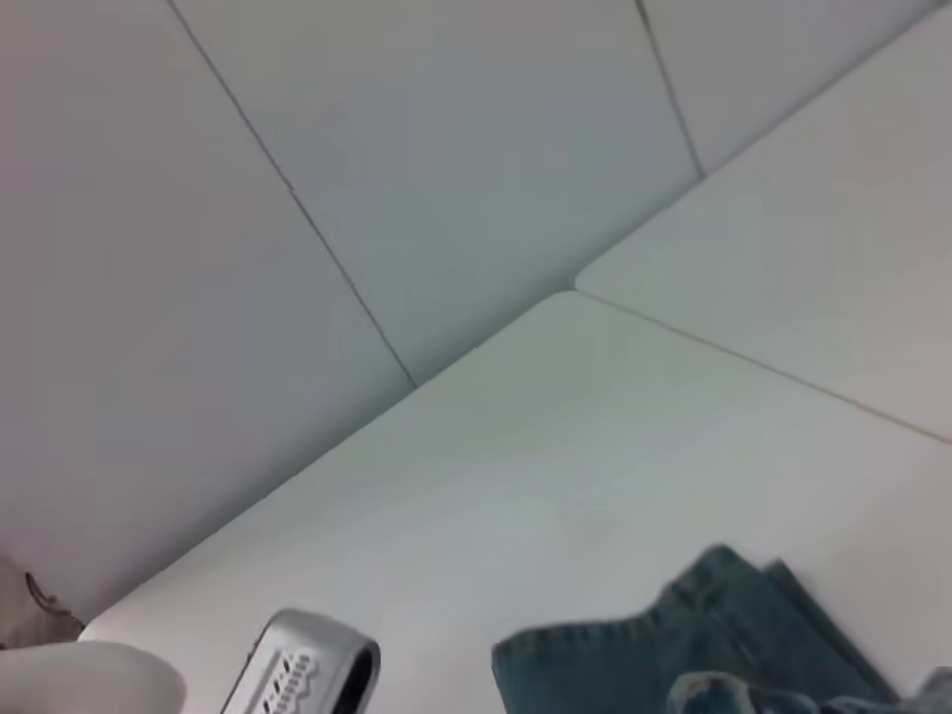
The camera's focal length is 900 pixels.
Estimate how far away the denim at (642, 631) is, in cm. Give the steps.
Physical size ≈ 18.4 cm
Edges: (511, 637), (831, 623)
Size in the image = √((831 - 511)² + (637 - 623)²) = 320 px
Depth = focal length × physical size / size in the image = 900 × 18.4 / 320 = 51.8 cm
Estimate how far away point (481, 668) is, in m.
0.579
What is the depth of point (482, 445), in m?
0.783
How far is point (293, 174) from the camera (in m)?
0.819
